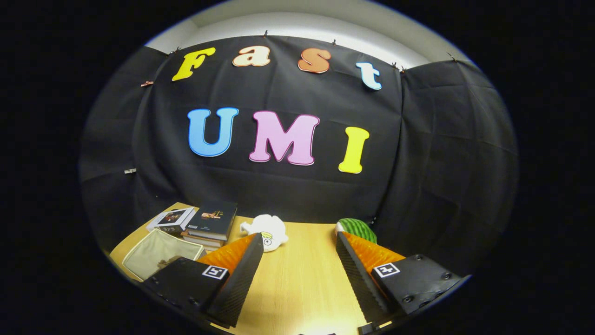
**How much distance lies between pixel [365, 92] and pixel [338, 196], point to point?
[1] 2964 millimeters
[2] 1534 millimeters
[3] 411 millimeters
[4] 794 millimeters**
4

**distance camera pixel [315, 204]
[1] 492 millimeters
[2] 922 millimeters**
2

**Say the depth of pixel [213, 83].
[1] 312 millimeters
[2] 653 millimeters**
2

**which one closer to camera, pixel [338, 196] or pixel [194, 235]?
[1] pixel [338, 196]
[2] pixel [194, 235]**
2

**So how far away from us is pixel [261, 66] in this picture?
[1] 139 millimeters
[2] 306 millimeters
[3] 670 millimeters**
3

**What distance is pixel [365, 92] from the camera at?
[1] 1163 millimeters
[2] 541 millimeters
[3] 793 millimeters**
3

